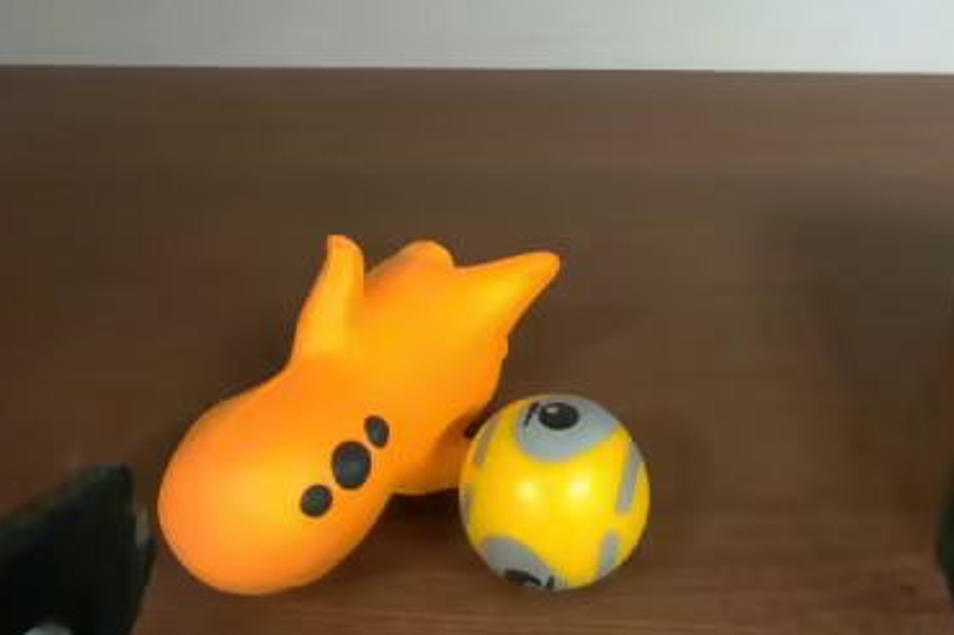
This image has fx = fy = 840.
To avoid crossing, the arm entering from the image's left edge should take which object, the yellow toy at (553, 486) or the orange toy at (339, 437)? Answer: the orange toy
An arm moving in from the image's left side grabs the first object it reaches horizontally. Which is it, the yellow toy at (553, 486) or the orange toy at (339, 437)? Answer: the orange toy
